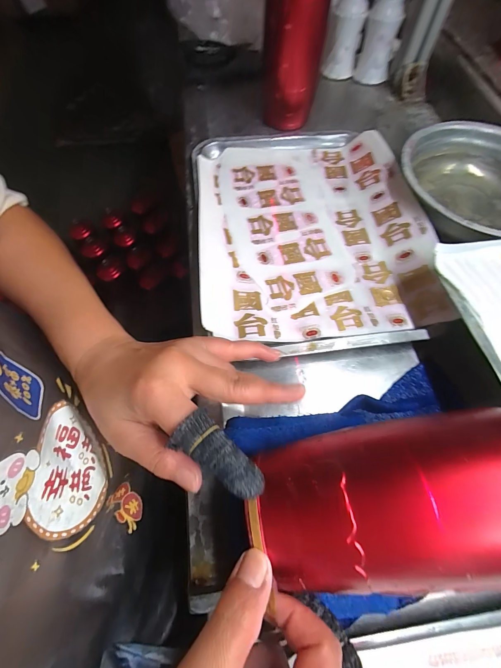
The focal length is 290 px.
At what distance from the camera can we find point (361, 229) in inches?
14.74

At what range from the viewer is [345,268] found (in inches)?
13.59

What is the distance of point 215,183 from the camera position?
15.71 inches

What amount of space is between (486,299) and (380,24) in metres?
0.507

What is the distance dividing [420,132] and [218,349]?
0.409m

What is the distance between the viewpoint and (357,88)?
0.535m

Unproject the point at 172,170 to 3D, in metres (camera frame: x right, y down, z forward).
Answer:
(-0.372, -0.779, 1.402)

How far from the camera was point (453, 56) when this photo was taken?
1.721 feet

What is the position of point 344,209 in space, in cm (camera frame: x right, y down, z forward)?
(12.5, -16.6, 39.0)

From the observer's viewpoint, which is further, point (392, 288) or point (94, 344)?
point (392, 288)

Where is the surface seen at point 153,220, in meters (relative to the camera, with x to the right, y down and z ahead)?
(-0.329, -0.387, 0.999)

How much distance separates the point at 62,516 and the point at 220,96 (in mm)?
648

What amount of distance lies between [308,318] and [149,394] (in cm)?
19.2

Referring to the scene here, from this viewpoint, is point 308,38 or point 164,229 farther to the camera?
point 164,229

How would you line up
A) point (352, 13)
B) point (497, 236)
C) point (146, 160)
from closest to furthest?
point (497, 236) < point (352, 13) < point (146, 160)

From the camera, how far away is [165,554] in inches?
9.97

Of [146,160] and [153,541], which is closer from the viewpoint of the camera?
[153,541]

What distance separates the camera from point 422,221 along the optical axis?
1.126ft

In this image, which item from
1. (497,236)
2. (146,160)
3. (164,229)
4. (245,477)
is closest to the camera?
(245,477)

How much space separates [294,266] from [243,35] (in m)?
0.552

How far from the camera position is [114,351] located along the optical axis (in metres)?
0.217

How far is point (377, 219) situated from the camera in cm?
37.7

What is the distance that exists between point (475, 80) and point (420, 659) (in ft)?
2.510
